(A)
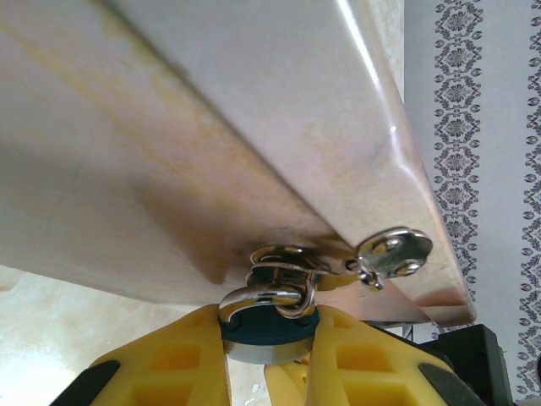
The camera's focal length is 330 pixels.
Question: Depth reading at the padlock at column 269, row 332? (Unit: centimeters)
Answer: 7.8

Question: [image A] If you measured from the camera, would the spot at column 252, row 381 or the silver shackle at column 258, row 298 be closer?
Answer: silver shackle at column 258, row 298

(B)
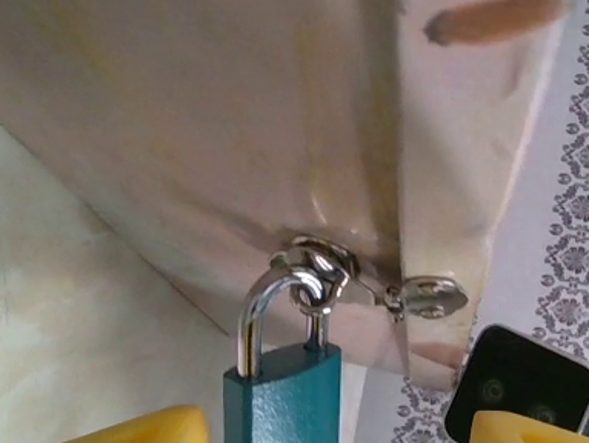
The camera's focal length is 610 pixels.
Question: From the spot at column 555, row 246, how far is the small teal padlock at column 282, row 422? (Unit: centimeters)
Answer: 63.7

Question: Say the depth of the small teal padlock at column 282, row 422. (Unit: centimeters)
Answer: 10.9

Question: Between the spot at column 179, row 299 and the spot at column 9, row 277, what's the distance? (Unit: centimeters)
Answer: 7.3

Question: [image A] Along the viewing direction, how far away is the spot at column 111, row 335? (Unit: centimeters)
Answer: 15.8

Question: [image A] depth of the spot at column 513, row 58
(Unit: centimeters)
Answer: 52.2

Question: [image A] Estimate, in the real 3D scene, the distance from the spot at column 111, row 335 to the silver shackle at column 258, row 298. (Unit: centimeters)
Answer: 12.1

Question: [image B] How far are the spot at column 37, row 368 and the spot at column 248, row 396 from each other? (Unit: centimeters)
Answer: 5.2

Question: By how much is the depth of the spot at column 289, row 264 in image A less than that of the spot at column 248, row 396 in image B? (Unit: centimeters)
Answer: 3.3

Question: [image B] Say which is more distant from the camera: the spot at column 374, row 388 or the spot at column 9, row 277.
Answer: spot at column 374, row 388

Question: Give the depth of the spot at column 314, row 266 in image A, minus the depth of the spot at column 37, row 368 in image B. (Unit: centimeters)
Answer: -5.6

